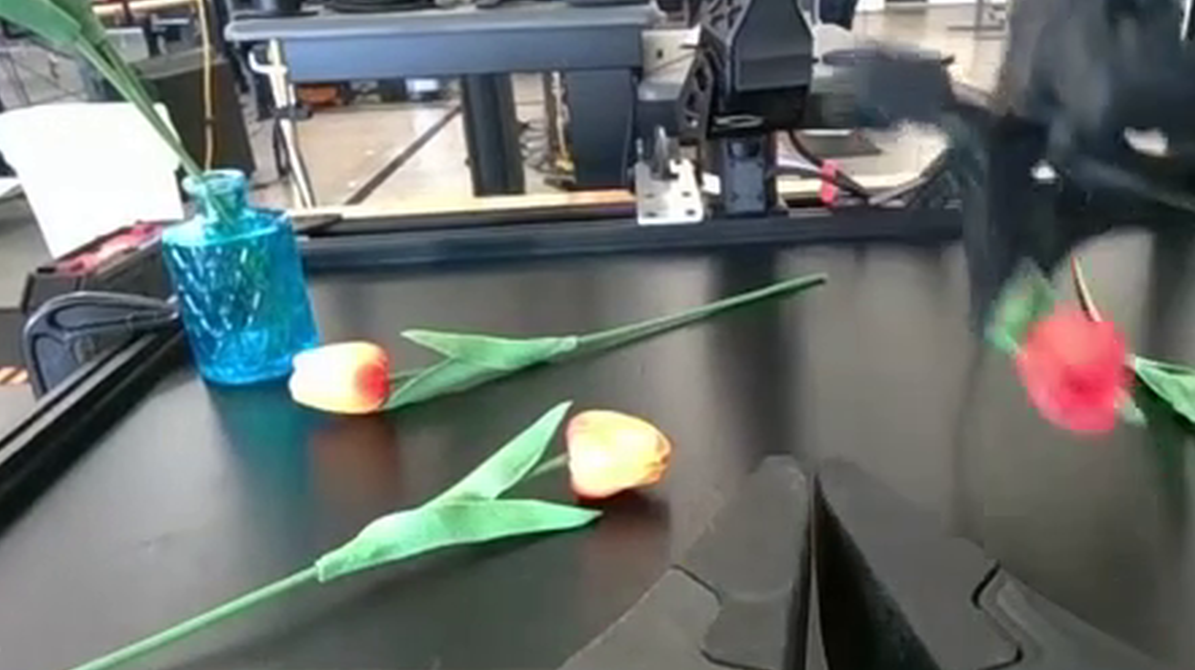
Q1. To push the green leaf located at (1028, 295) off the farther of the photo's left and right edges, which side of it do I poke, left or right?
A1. right

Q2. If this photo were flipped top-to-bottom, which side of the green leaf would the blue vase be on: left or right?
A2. left

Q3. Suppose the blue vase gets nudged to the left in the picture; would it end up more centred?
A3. no

